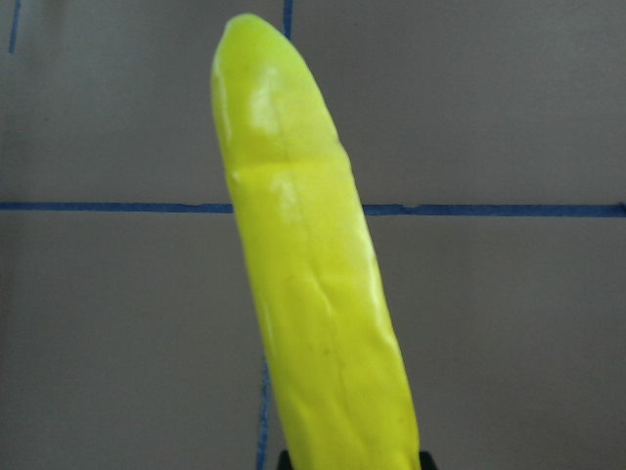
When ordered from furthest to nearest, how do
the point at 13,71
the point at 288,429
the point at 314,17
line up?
the point at 13,71
the point at 314,17
the point at 288,429

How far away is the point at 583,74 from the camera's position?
1.247 ft

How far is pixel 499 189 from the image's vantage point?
0.391 meters

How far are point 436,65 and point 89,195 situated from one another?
40.9 cm

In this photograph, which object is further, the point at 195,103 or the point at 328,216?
the point at 195,103

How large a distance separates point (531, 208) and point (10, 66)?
25.93 inches

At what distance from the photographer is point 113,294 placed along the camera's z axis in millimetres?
504

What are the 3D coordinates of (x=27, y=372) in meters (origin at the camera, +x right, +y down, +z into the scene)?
(-0.336, 0.163, 0.529)

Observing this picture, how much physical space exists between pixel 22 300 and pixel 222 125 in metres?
0.523

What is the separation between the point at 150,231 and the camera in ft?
1.634

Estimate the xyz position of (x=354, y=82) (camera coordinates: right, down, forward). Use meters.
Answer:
(0.040, -0.148, 0.444)

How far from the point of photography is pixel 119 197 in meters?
0.517

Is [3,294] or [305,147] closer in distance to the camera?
[305,147]

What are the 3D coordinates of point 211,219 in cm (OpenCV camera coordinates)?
(-10.8, -1.4, 47.6)

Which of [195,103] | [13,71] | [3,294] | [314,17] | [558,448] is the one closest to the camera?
[558,448]

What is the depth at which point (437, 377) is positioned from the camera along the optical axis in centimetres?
38.8

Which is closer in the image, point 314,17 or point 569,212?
point 569,212

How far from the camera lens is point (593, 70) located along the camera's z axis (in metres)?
0.378

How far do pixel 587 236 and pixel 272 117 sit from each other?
32.4 centimetres

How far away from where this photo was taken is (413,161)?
0.416 m

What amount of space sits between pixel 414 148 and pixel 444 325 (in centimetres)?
16.2

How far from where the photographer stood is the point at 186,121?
0.500 m

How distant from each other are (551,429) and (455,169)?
22.6 centimetres
